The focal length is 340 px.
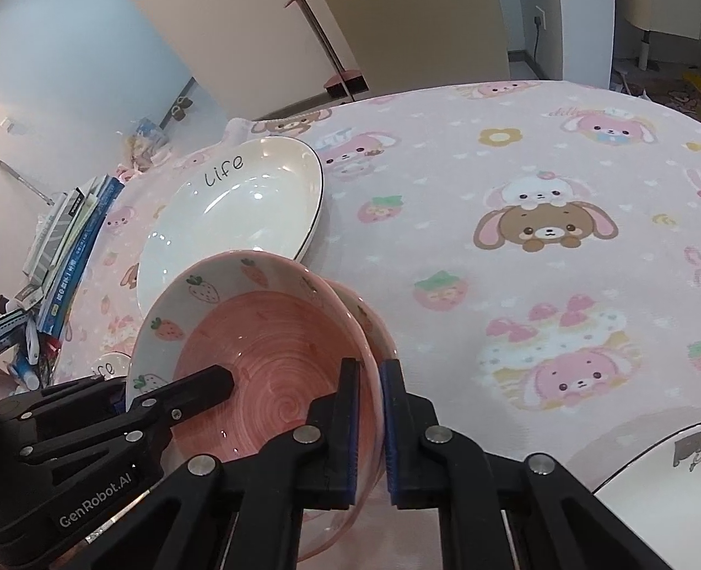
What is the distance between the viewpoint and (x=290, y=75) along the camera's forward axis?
4.709 ft

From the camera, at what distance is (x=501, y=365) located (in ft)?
0.54

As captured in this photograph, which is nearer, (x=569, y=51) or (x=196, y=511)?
(x=196, y=511)

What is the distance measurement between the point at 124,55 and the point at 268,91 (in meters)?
1.97

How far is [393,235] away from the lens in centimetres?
22.8

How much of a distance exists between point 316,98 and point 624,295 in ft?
5.74

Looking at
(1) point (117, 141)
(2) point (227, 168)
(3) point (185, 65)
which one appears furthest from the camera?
(1) point (117, 141)

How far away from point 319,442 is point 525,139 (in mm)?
256

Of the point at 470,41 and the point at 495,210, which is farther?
the point at 470,41

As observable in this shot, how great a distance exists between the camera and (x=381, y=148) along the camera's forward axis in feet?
0.89

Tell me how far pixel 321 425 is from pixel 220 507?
3.5 centimetres

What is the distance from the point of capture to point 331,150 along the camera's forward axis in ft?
0.97

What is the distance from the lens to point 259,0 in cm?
104.1

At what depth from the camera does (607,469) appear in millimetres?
116

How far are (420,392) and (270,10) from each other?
1.60 m

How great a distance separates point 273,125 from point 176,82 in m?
3.45

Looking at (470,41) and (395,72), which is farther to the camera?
(395,72)

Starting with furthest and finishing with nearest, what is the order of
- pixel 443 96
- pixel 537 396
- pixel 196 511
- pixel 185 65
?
pixel 185 65 → pixel 443 96 → pixel 537 396 → pixel 196 511

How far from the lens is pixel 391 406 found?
0.289 feet

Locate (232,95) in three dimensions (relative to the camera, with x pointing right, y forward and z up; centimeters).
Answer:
(-64.9, 155.5, 102.7)

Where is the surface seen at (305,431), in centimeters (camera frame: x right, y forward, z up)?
(-1.1, 7.8, -3.6)

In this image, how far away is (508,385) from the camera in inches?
6.26

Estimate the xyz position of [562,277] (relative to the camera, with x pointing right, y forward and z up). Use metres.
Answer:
(0.124, 0.171, 0.004)
